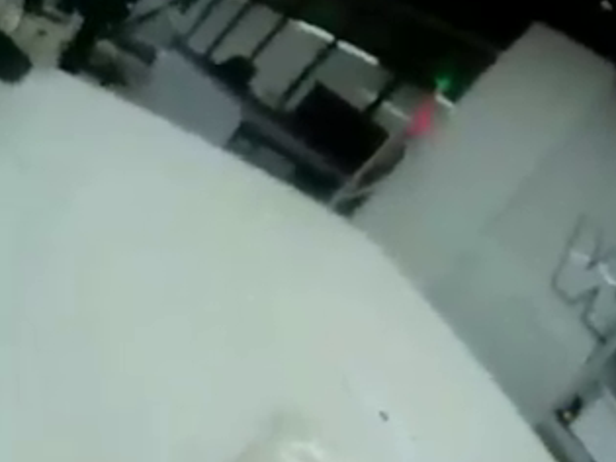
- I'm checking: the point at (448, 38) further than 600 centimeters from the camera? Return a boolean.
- False
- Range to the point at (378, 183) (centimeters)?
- Approximately 284.6 centimeters.
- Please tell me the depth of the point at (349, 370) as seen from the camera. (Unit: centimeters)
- About 32.3 centimeters from the camera.
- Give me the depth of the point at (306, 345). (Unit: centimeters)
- I'd estimate 30.9 centimeters.
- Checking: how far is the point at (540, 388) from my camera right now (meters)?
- About 2.120 meters.
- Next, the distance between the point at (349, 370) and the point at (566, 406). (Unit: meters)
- Roughly 2.101 meters in a straight line.
